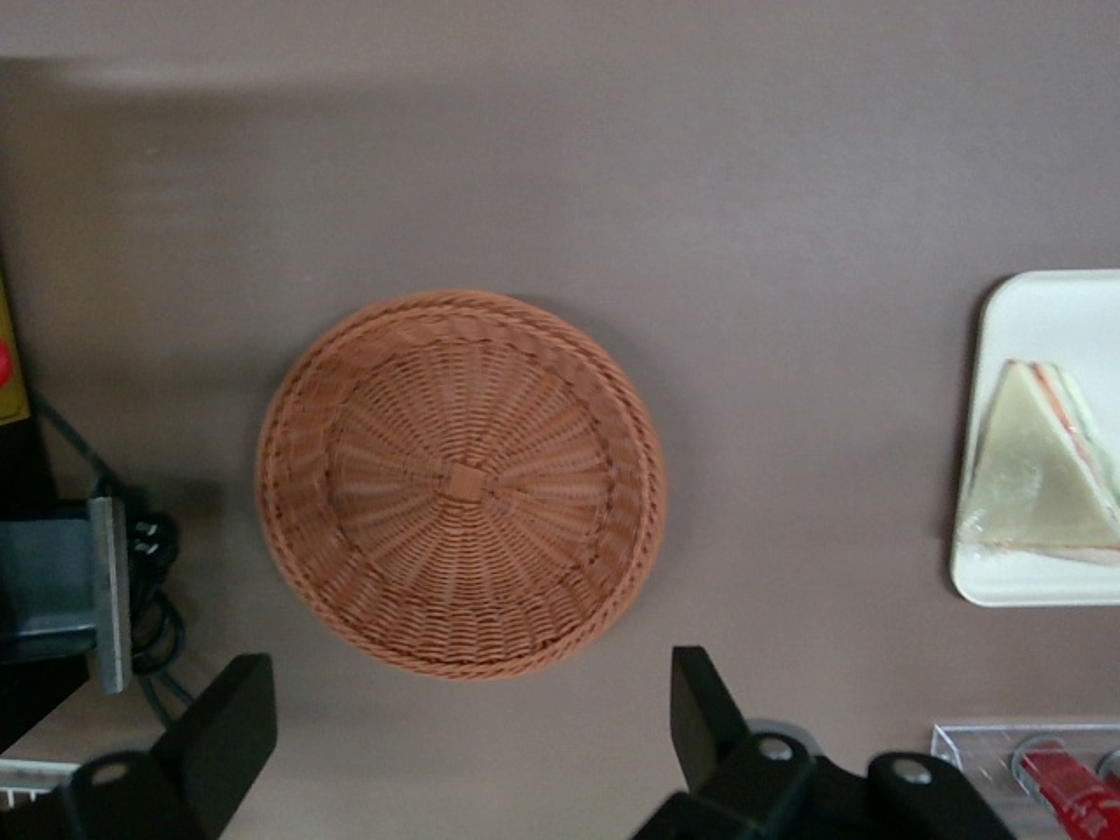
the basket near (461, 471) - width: 11.4 inches
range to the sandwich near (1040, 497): 21.0 inches
